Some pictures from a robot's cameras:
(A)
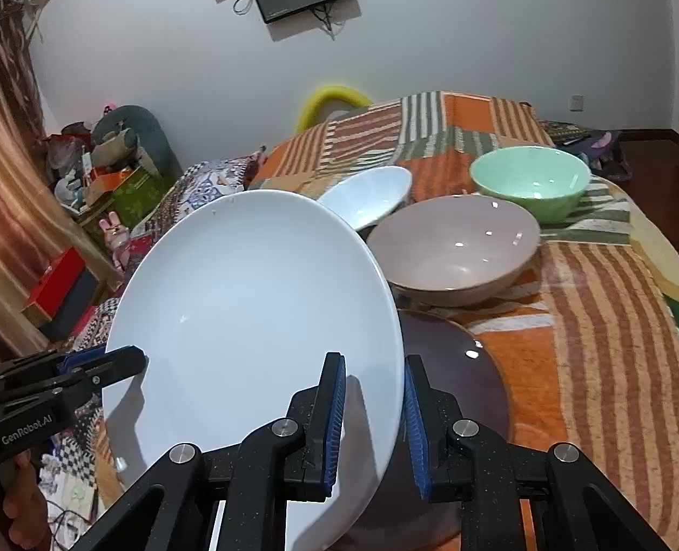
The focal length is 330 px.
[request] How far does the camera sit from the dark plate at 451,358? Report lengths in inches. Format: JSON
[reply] {"result_in": 8.8}
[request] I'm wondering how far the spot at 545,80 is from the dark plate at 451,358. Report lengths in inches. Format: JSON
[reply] {"result_in": 67.9}
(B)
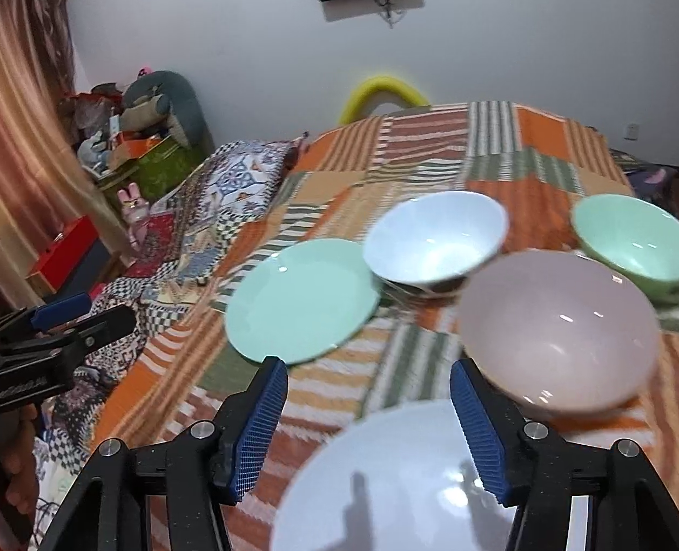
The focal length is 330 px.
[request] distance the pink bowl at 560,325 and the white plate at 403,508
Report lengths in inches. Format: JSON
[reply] {"result_in": 7.3}
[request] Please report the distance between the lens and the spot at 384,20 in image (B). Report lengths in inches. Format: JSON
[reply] {"result_in": 42.7}
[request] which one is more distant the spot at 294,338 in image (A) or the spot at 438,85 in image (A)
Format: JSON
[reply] {"result": "spot at 438,85 in image (A)"}
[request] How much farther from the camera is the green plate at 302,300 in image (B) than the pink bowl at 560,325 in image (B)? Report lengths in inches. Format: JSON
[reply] {"result_in": 5.8}
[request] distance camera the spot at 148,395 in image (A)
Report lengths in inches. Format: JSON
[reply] {"result_in": 6.8}
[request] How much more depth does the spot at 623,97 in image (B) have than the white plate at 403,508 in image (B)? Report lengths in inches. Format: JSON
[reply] {"result_in": 31.9}
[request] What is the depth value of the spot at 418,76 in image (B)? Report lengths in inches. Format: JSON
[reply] {"result_in": 48.8}
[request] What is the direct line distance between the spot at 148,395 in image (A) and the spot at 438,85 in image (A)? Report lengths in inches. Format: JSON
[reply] {"result_in": 64.1}
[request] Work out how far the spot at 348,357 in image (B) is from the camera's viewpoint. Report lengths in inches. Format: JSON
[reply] {"result_in": 11.3}
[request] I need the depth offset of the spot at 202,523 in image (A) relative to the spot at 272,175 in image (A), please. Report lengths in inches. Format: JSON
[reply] {"result_in": -29.3}
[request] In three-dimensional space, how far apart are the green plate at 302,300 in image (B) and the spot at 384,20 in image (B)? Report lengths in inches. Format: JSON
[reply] {"result_in": 51.9}
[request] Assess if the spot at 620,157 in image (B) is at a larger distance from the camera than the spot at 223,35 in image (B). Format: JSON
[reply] {"result": false}
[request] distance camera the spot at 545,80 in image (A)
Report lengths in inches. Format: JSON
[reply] {"result_in": 48.3}
